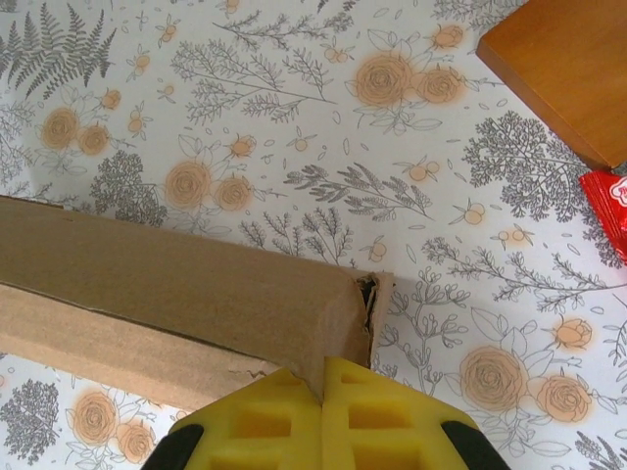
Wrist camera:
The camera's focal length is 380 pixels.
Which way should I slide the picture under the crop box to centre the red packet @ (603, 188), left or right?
left
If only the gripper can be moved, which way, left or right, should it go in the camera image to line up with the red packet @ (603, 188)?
right
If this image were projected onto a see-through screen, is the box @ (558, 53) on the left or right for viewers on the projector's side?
right
